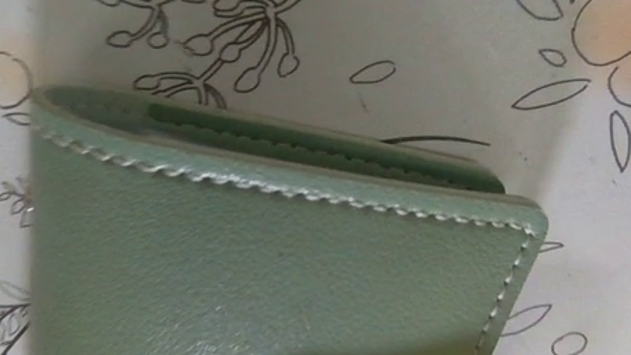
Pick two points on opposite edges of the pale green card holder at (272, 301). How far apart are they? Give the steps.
Physical size ≈ 6.8 cm
Edge pixels: (34, 333), (497, 336)
Size in pixels = sqrt((497 - 34)^2 + (336 - 333)^2) = 463 px
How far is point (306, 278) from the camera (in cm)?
7.2
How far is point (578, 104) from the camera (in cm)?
8.4
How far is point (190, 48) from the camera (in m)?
0.084
